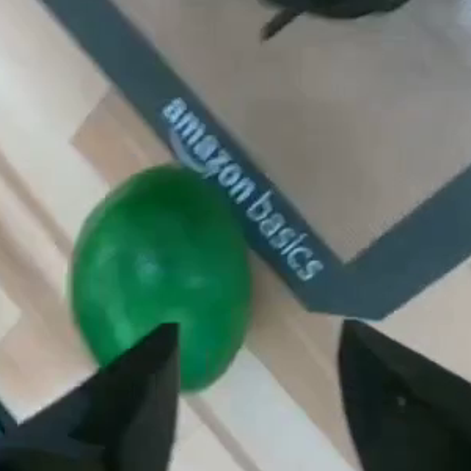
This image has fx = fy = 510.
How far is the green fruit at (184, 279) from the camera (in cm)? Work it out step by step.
Real size: about 6.5 cm
Edge pixels: (75, 247), (248, 298)
Size in pixels = sqrt((248 - 75)^2 + (298 - 247)^2) = 180 px
Distance = focal length * real size / size in pixels = 510 * 6.5 / 180 = 18.4 cm
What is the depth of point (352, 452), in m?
0.215
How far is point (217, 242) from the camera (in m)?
0.174
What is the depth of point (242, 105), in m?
0.201
